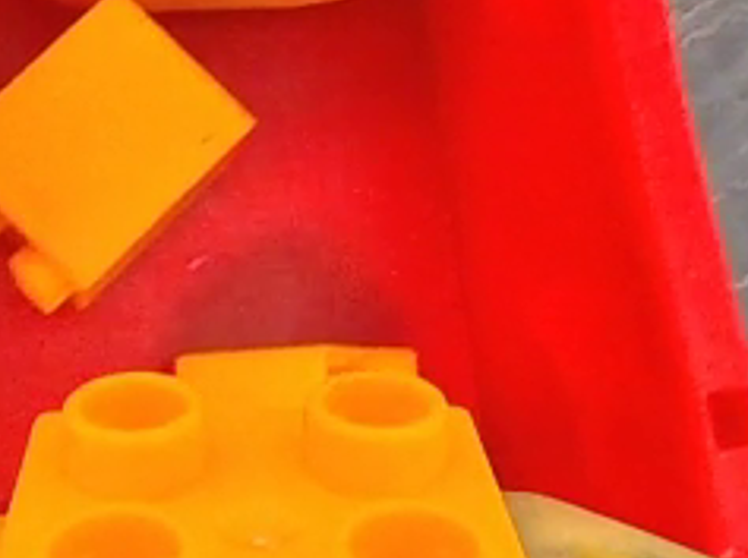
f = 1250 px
Question: Of the two, the red tray at (x=462, y=184) and the orange-yellow brick at (x=93, y=146), which one is farther back?
Answer: The red tray is the farther one.

Question: Jaw opening for the orange-yellow brick at (x=93, y=146)?
Answer: About 0.040 m, judging by the image.

